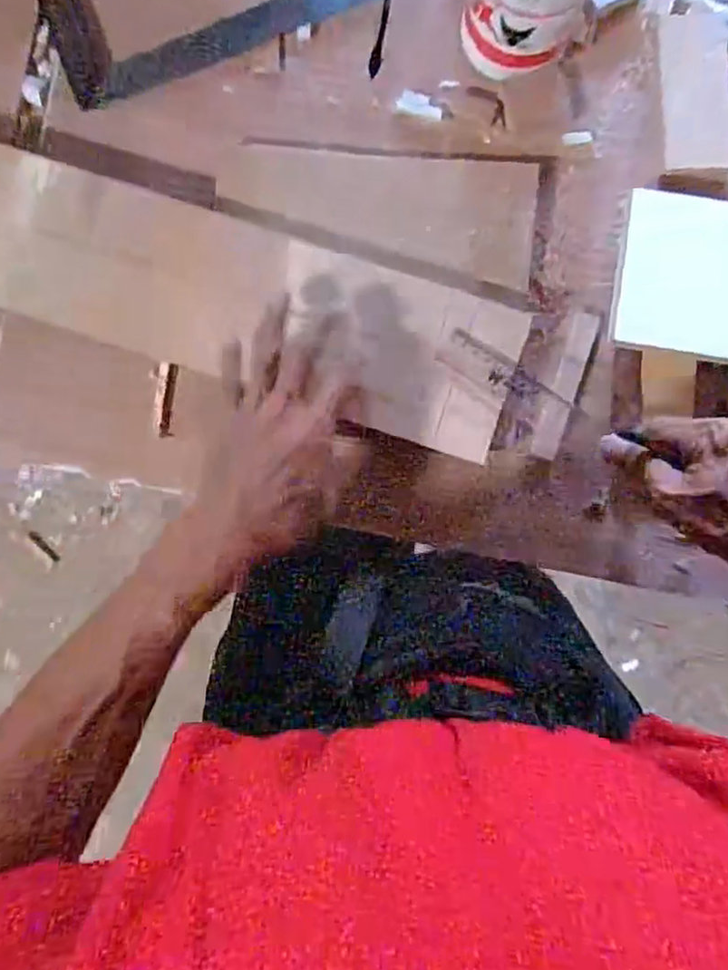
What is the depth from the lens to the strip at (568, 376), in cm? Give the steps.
Edges: (588, 312), (534, 456)
Physical span across the view: about 11.2 cm
Span in pixels = sqrt((588 - 534)^2 + (456 - 312)^2) = 154 px
Focal length: about 660 px
Depth = focal length * physical span / span in pixels = 660 * 11.2 / 154 = 48.0 cm
